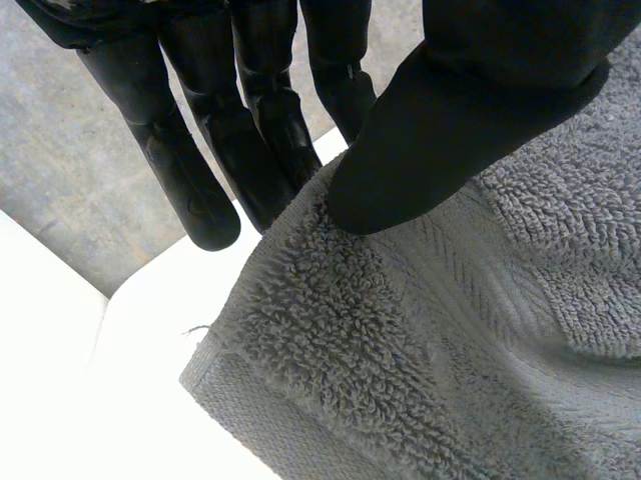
Question: The spot at (x=210, y=430) — depth? Answer in a sentence.
Answer: From the look of it, the spot at (x=210, y=430) is 30.1 cm from the camera.

Question: The spot at (x=88, y=92) and the spot at (x=26, y=357): which is further from the camera? Answer in a sentence.
Answer: Measured from the camera, the farther of the spot at (x=88, y=92) and the spot at (x=26, y=357) is the spot at (x=88, y=92).

Question: From this vantage point, how far off is the spot at (x=62, y=273)? Answer in a sentence.
Answer: Along the camera's viewing axis, the spot at (x=62, y=273) is 57.1 cm out.

Question: Estimate the distance between the camera and the spot at (x=123, y=142). Tell me briefly.
Answer: The depth of the spot at (x=123, y=142) is 57.3 cm.

